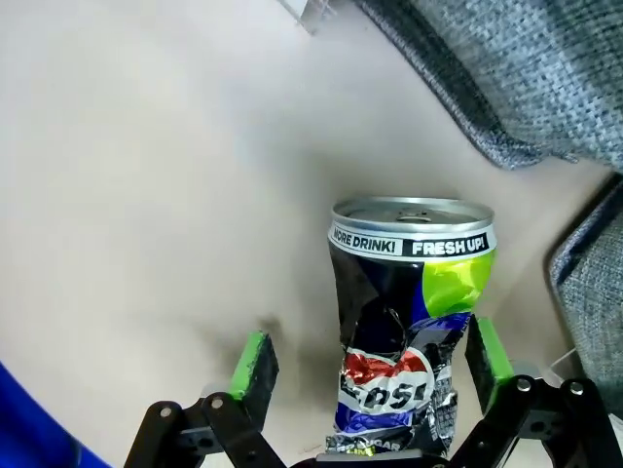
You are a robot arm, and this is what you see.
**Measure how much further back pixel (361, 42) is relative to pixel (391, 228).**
29 mm

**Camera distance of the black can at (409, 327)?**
98 mm

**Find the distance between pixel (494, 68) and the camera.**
70 mm

